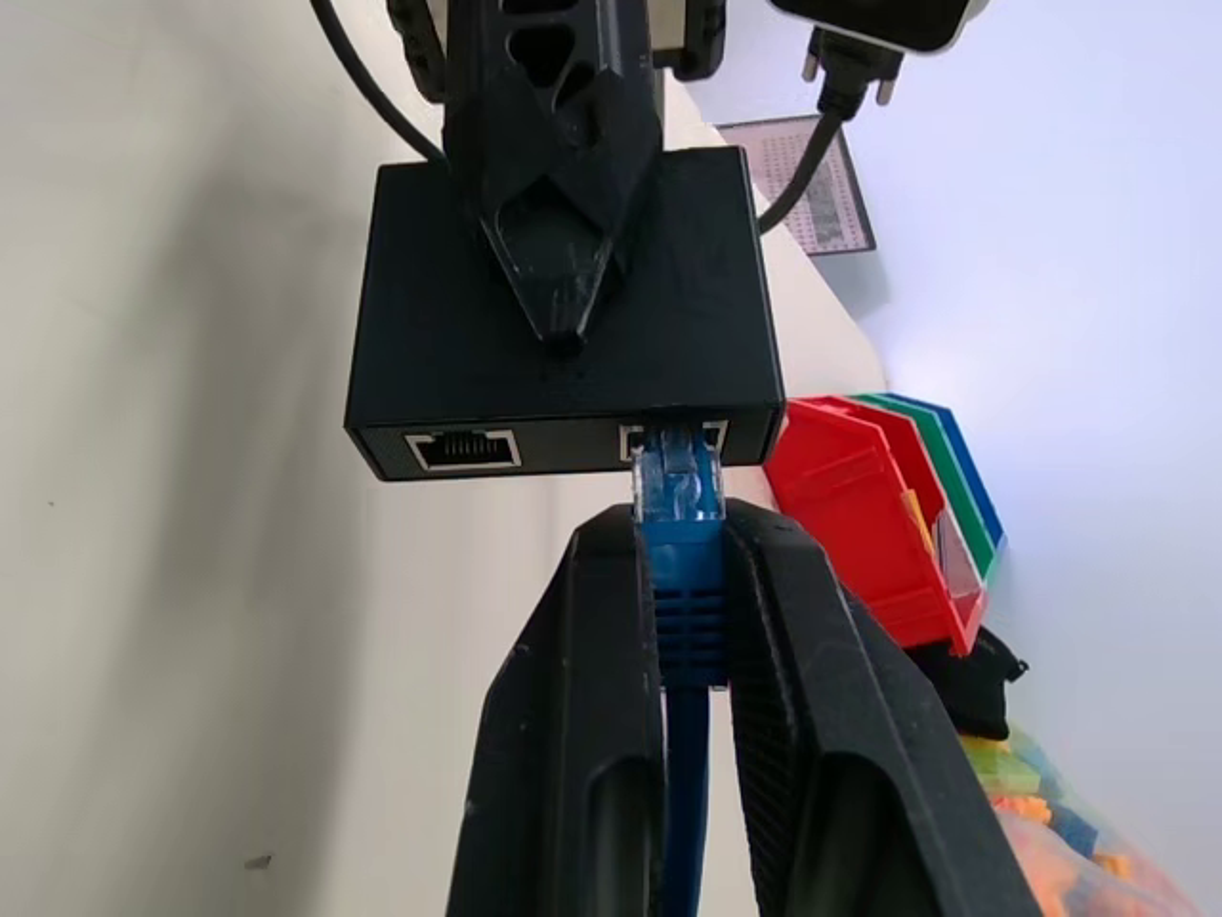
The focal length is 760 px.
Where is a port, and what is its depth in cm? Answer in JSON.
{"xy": [464, 449], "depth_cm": 11.3}
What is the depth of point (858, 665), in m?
0.065
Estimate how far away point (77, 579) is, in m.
0.151
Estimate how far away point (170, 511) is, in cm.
17.2
